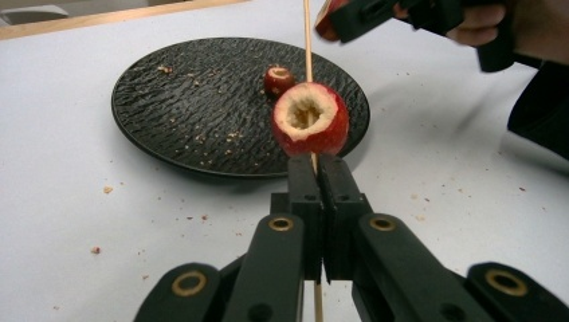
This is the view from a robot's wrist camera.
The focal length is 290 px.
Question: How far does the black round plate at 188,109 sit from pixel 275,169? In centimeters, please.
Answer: 10.0cm

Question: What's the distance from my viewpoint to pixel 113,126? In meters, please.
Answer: 0.226m

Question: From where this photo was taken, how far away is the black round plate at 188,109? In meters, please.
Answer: 0.235m

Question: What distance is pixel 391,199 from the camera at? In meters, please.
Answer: 0.207m

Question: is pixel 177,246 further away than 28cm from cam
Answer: no

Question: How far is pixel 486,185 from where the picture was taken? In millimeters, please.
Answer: 229mm

